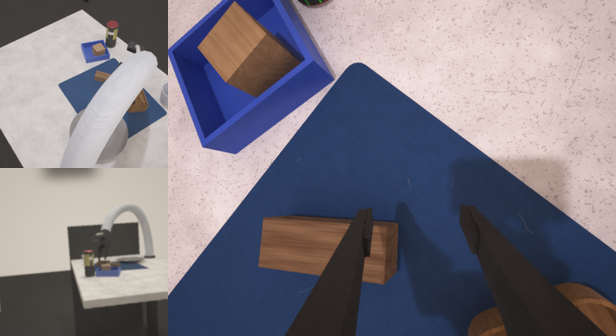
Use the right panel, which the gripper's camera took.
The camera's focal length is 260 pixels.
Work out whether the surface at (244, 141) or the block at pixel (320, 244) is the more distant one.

the surface at (244, 141)

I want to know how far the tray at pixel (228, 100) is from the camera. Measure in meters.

approximately 0.244m

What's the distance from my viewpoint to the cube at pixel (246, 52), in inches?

approximately 7.2in

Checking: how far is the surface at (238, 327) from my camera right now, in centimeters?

approximately 21.1cm

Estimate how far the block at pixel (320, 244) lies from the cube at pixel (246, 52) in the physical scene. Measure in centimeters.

approximately 14.5cm

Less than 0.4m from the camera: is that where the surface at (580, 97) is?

yep

